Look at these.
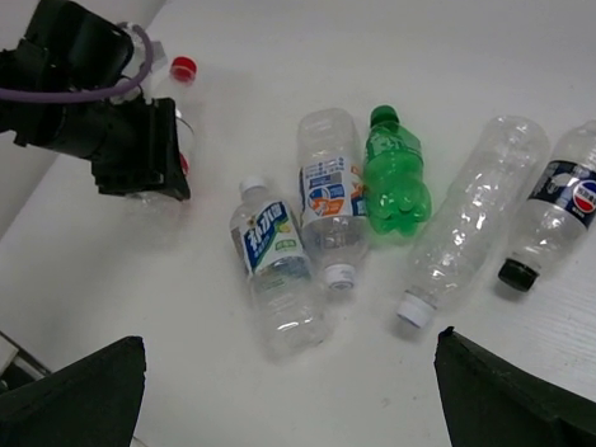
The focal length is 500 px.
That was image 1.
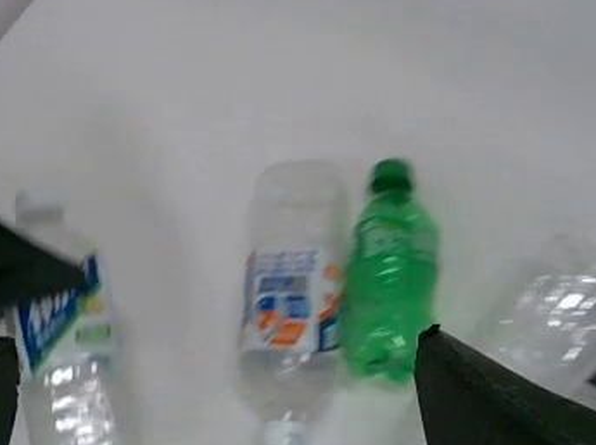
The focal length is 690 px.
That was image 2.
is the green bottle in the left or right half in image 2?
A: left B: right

B

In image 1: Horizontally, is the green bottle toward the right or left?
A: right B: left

A

